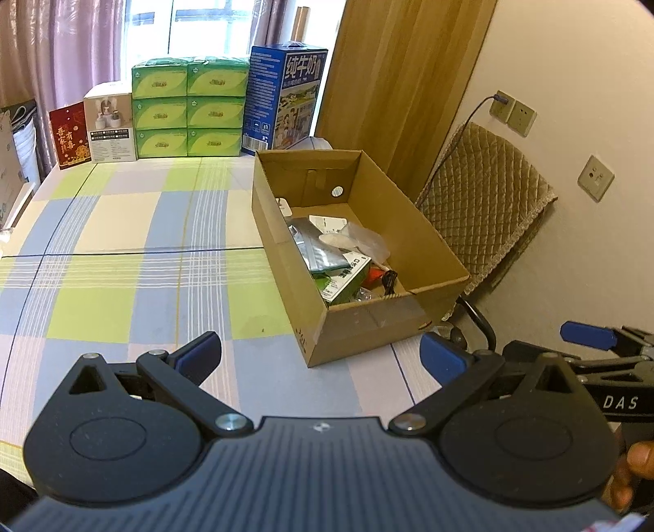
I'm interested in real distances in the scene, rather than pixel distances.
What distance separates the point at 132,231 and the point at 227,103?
34.8 centimetres

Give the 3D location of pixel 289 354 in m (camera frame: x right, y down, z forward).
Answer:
(-0.042, 0.125, 0.392)

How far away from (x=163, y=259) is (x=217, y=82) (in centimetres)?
39.7

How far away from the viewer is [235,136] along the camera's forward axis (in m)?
0.67

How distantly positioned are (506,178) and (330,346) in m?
0.72

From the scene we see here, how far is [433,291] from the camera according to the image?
348 millimetres

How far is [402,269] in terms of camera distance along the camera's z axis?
0.52m

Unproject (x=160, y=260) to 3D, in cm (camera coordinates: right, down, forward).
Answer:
(-26.5, -0.1, 45.5)

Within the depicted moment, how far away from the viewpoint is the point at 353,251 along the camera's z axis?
0.46m

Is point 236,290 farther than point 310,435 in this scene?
Yes

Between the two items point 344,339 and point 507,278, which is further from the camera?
point 507,278

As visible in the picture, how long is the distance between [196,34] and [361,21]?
2636mm

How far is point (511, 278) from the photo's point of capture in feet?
2.64

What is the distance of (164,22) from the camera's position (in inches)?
43.86

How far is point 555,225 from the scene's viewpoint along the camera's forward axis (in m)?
0.64

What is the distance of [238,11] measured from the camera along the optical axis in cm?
220.4

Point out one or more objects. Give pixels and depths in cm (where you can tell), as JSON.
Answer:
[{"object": "padded chair", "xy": [486, 204], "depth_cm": 80.0}, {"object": "white box", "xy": [110, 127], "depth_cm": 54.3}, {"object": "blue milk carton", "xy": [284, 96], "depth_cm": 63.0}, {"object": "open cardboard box", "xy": [359, 327], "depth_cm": 34.4}, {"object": "green-and-white packet", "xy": [345, 280], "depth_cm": 40.6}, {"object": "red box", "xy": [69, 135]}]

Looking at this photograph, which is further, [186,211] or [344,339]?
[186,211]
